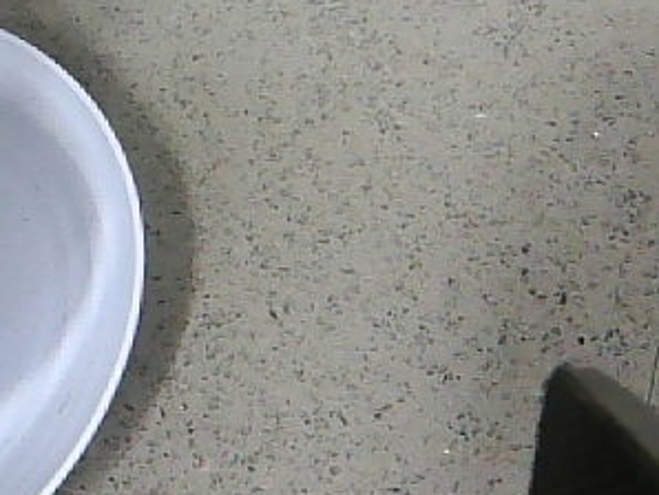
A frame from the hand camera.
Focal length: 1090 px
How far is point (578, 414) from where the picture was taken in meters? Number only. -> 0.111
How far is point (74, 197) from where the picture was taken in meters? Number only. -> 0.368
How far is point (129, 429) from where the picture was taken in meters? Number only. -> 0.348
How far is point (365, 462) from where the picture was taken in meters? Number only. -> 0.341
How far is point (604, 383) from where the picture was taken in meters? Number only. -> 0.118
